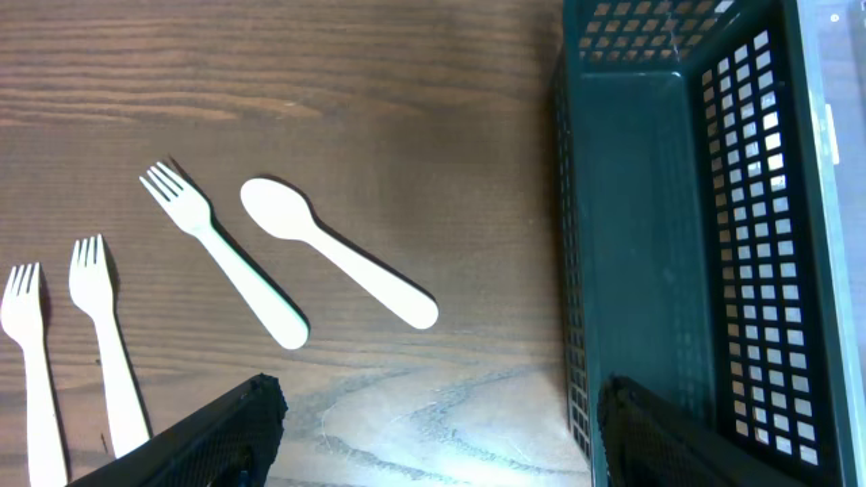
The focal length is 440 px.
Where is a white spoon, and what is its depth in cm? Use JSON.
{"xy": [275, 203], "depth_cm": 30.9}
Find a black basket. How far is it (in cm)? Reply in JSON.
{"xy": [701, 298], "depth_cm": 30.3}
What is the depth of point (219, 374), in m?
0.300
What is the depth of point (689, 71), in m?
0.312
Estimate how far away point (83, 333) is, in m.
0.302
